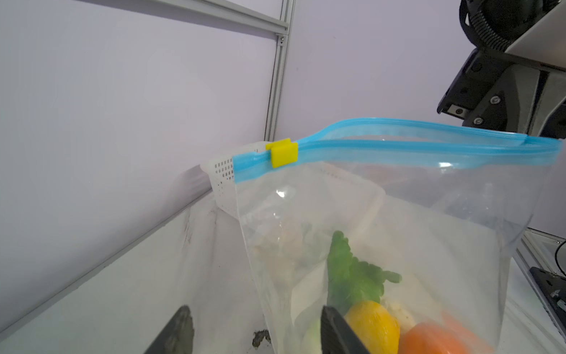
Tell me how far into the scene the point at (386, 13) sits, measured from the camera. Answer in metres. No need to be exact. 0.70 m.
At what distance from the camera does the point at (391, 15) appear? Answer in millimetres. 700 mm.
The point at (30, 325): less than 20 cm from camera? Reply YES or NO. NO.
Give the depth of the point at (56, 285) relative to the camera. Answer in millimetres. 334 mm.
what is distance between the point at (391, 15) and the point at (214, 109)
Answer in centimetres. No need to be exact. 54 cm.
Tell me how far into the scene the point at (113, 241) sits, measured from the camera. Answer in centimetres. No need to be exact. 41 cm.
